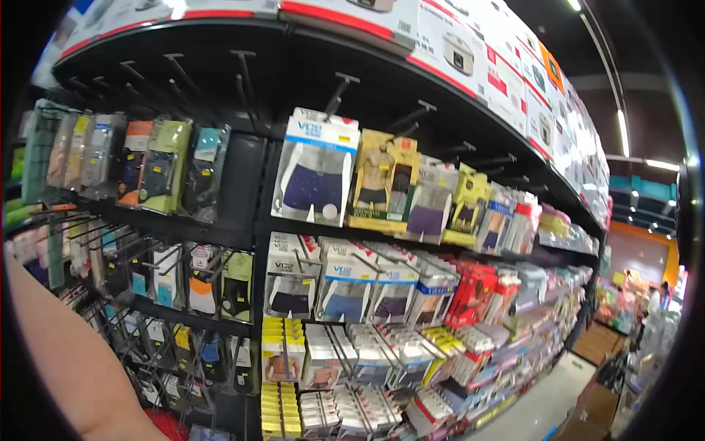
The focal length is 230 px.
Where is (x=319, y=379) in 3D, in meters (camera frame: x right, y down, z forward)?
(-0.095, 0.518, 0.575)

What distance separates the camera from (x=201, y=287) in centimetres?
54.9

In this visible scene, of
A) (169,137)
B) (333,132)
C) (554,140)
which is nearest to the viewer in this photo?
(333,132)

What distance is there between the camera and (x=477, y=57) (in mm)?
441

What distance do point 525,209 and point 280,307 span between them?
2.573 feet

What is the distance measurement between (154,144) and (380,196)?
0.588 meters

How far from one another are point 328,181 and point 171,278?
1.801ft

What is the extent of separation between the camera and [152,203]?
1.355 feet

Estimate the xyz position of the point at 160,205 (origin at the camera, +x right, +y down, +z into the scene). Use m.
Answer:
(-0.479, -0.026, 0.424)

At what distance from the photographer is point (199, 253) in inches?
21.12

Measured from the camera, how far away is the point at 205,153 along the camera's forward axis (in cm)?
48.7

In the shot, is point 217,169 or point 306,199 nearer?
point 306,199

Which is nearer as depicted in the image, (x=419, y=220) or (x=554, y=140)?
(x=419, y=220)

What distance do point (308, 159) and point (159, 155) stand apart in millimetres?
406

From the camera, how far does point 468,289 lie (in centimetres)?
61.1

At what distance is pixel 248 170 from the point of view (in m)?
0.590

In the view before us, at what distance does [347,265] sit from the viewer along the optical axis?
0.537 meters

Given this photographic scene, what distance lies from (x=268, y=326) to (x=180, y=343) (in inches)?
14.57

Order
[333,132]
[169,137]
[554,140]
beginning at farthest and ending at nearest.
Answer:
[554,140] → [169,137] → [333,132]

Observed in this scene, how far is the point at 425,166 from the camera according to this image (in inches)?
20.76

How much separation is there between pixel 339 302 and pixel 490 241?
1.546ft

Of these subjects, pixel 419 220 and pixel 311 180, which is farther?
pixel 419 220

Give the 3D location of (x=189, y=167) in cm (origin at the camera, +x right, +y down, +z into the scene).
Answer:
(-43.0, -13.1, 48.6)
